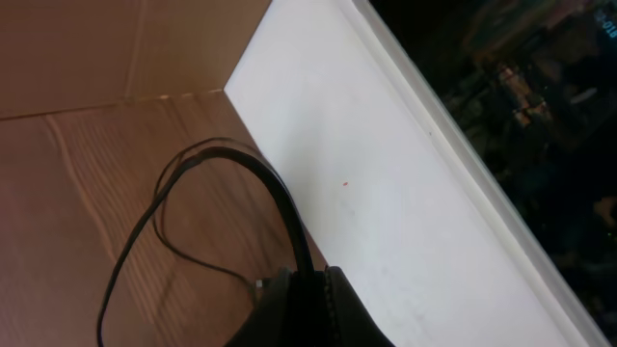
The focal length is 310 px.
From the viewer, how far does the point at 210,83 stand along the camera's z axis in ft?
2.274

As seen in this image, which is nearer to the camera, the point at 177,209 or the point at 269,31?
the point at 177,209

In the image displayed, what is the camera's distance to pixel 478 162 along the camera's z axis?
459 millimetres

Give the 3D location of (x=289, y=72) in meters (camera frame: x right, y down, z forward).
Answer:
(-0.040, -0.193, 0.599)

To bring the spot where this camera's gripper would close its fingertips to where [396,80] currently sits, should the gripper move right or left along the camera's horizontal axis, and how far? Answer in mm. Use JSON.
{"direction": "right", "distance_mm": 131}

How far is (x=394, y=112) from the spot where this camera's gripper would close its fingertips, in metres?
0.434

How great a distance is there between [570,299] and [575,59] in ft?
6.810

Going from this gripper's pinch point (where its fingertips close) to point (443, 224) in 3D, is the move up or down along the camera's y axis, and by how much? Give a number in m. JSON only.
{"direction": "down", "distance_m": 0.045}

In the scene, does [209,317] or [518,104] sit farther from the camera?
[518,104]

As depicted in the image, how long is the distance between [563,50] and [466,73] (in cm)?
54.6

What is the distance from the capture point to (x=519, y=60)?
6.621 feet

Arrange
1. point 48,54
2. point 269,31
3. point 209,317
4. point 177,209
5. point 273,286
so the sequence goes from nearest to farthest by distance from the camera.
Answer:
point 273,286 → point 48,54 → point 209,317 → point 177,209 → point 269,31

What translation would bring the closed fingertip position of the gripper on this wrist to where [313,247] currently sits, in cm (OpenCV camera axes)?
(0.8, 12.8, 59.4)

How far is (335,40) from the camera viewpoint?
517 millimetres

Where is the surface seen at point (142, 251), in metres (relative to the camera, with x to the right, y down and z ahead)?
(-0.272, 0.125, 0.502)

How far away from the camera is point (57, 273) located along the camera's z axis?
431 millimetres

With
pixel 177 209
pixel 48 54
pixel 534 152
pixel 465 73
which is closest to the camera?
pixel 48 54

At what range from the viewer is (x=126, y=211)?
0.515 metres

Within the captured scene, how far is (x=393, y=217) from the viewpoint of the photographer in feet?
1.789

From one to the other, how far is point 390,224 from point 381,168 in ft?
0.338

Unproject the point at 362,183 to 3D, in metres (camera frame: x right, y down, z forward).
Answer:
(0.094, 0.018, 0.567)

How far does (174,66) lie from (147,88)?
0.069 meters

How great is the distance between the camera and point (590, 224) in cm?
192.3

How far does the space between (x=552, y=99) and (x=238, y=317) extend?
90.51 inches

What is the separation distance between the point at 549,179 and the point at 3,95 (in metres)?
2.537

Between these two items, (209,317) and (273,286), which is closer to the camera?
(273,286)

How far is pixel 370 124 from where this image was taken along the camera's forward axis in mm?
522
